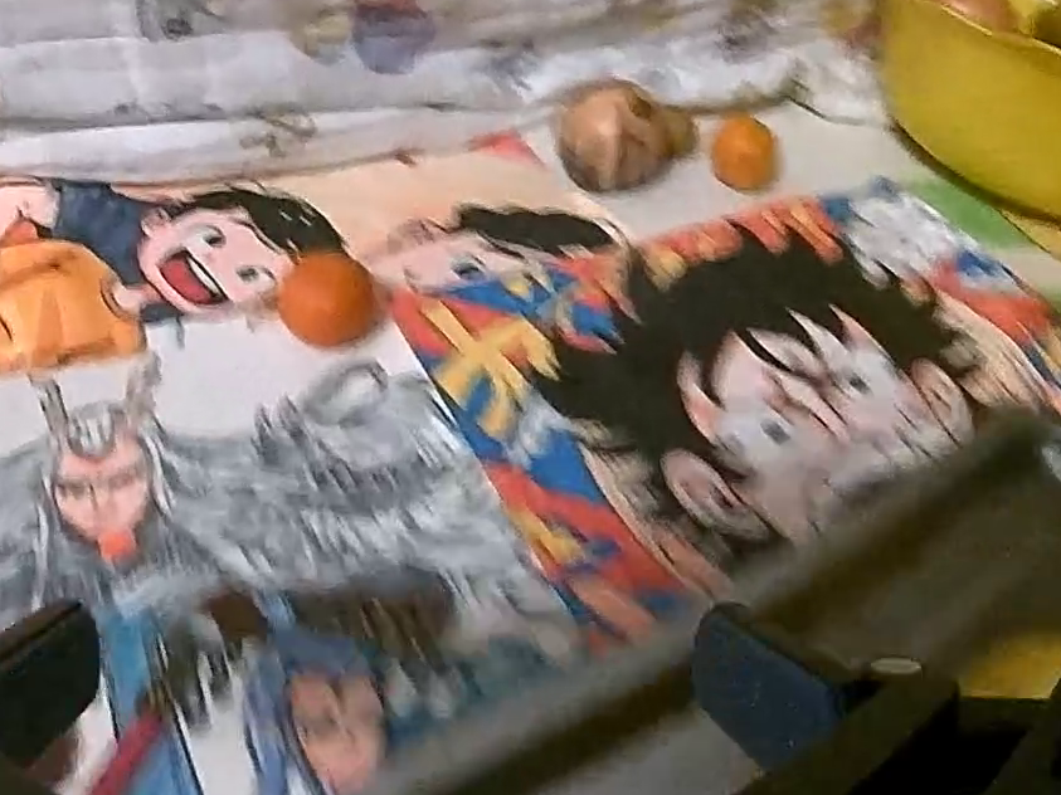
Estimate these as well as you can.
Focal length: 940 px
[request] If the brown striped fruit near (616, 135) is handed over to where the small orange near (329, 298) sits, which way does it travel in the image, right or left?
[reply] left
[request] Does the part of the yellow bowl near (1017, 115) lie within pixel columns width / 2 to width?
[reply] yes
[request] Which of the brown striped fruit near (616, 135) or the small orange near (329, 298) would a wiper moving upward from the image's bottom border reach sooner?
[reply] the small orange
